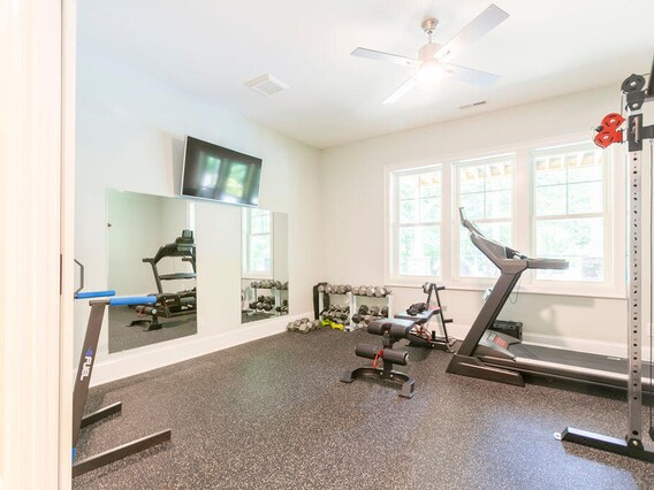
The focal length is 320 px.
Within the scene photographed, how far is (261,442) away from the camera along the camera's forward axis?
199 centimetres

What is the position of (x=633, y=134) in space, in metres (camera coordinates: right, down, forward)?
(1.76, -0.64, 1.85)

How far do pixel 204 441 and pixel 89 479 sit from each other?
59 cm

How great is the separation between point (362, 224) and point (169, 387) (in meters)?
3.69

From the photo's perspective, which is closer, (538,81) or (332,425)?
(332,425)

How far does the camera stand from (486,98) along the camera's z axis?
3.98 m

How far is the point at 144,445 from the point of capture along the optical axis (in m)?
1.90

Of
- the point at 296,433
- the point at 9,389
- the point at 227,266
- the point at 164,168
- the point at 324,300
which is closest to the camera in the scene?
the point at 9,389

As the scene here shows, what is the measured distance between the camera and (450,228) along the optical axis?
184 inches

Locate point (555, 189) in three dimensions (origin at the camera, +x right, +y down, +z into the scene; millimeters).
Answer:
(2936, -720, 4135)

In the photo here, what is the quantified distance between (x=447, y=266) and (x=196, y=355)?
358cm

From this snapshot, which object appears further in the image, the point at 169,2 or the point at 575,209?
the point at 575,209

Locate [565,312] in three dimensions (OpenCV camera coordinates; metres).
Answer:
(2.91, 0.82, 3.92)

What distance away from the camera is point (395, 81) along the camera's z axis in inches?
139

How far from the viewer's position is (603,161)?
3857mm

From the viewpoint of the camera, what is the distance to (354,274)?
5524 mm

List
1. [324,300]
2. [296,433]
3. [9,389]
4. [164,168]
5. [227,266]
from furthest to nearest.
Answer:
[324,300] > [227,266] > [164,168] > [296,433] > [9,389]

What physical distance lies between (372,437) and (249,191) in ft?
11.0

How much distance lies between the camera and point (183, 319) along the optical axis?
3690 millimetres

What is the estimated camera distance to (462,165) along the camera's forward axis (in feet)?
15.4

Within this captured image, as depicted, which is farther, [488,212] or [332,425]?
[488,212]

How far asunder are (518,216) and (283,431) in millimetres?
3850

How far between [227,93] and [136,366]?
317cm
